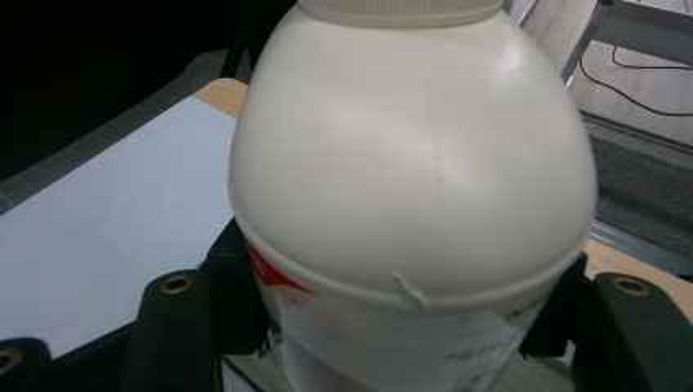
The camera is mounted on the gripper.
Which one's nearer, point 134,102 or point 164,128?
point 164,128

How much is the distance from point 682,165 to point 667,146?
about 0.09 m

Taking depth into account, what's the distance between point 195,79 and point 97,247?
about 1.33 m

